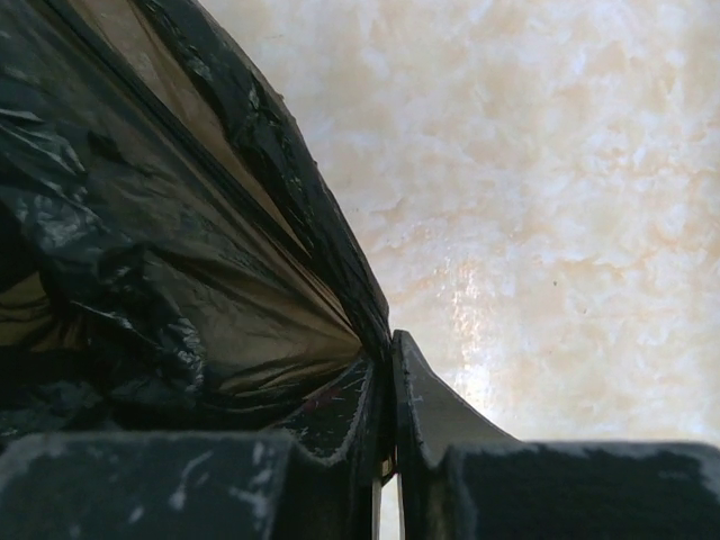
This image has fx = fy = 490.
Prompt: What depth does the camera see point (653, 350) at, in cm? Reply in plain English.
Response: Along the camera's viewing axis, point (653, 350) is 35 cm out.

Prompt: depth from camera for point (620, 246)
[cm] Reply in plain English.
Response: Along the camera's viewing axis, point (620, 246) is 35 cm out.

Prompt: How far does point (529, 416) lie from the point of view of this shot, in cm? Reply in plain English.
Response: Seen from the camera, point (529, 416) lies at a depth of 36 cm.

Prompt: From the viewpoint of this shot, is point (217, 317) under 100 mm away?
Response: no

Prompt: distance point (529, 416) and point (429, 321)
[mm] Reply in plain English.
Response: The distance of point (529, 416) from point (429, 321) is about 106 mm.

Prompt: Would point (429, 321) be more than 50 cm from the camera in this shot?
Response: no

